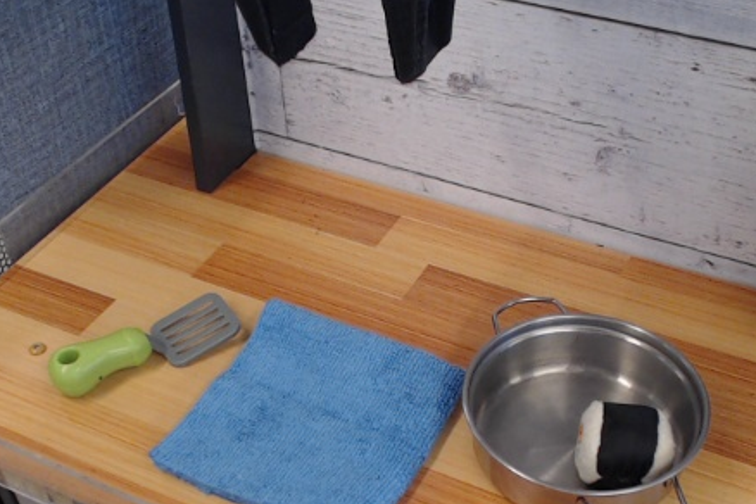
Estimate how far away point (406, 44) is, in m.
0.351
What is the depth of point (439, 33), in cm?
36.9
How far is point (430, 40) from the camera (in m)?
0.366
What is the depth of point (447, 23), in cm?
36.5
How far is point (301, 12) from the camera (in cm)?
39.0
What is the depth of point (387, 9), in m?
0.344
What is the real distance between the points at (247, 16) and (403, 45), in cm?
6.3
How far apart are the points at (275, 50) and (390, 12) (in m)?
0.058
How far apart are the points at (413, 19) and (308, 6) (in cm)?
6.8
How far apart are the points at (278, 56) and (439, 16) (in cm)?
6.2
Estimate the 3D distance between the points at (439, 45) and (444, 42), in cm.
0.2
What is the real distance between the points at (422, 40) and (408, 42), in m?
0.005
